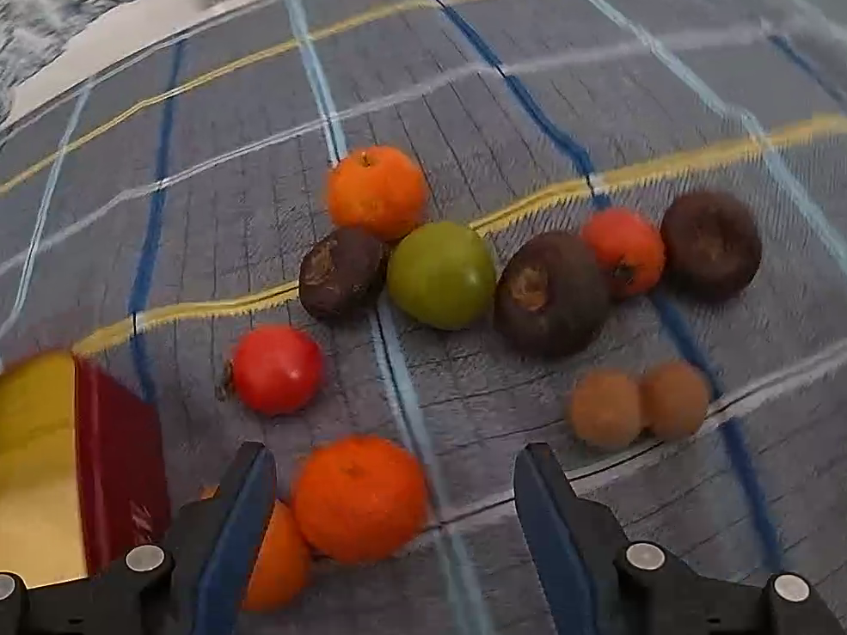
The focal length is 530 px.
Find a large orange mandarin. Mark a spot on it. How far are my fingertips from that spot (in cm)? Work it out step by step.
Where the fingertips would meet: pixel (394, 457), depth ≈ 13.1 cm
Large orange mandarin: pixel (358, 492), depth ≈ 13.6 cm
Forward = object depth − fingertip depth = 13.6 − 13.1 = 0.5 cm
Right of the fingertips ≈ -1.0 cm
Down from the fingertips ≈ 1.2 cm
Total distance = √(forward² + right² + down²) = √(0.5² + (-1.0)² + 1.2²) = 1.6 cm
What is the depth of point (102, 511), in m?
0.133
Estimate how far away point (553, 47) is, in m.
0.278
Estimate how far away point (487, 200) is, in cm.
22.0
